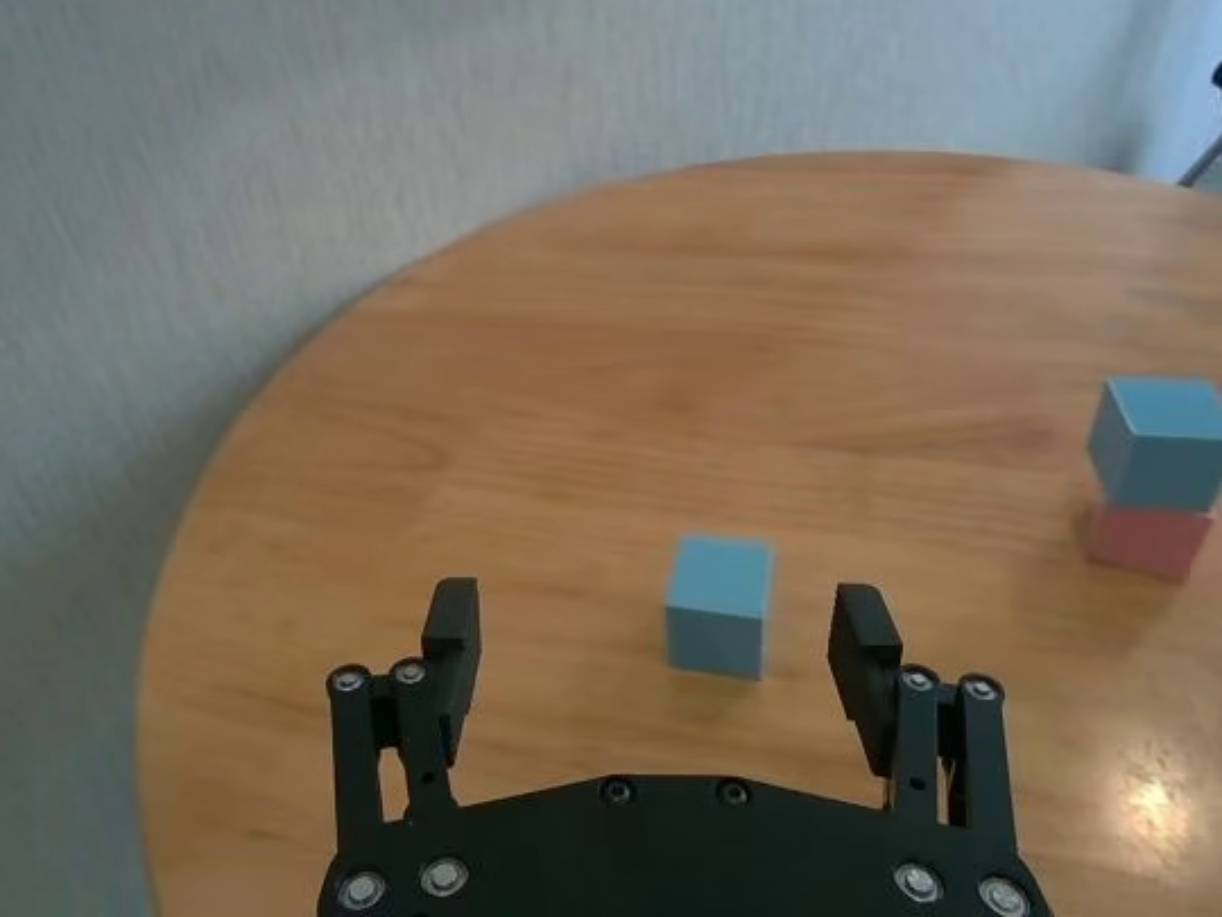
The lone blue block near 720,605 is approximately 3 cm in width.
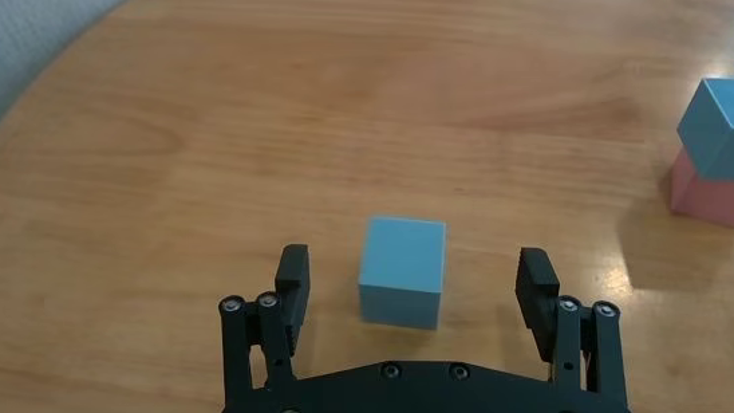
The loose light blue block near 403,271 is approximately 3 cm in width.
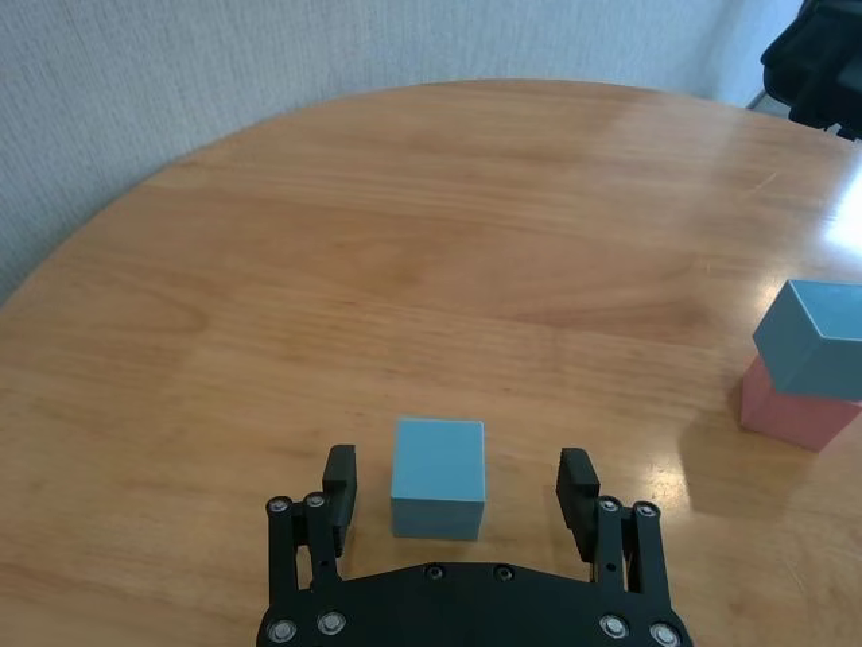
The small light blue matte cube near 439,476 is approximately 3 cm in width.
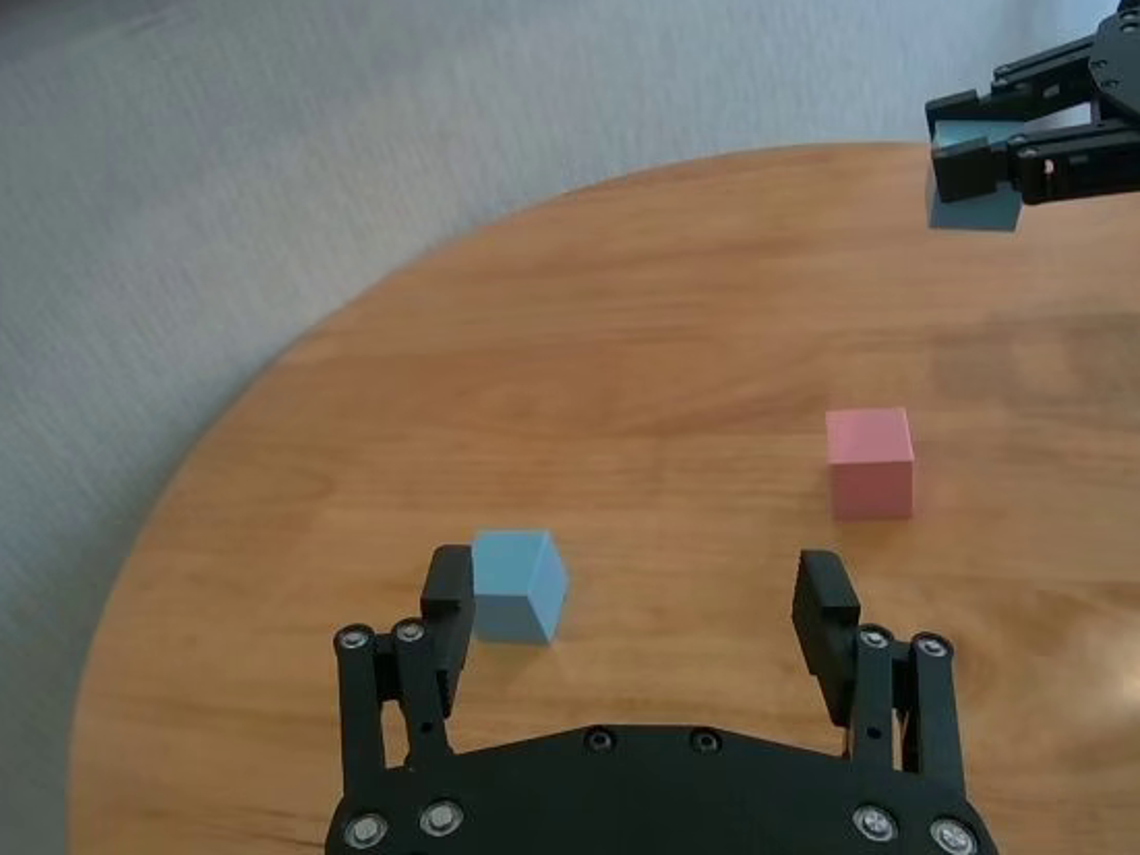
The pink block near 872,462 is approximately 3 cm in width.
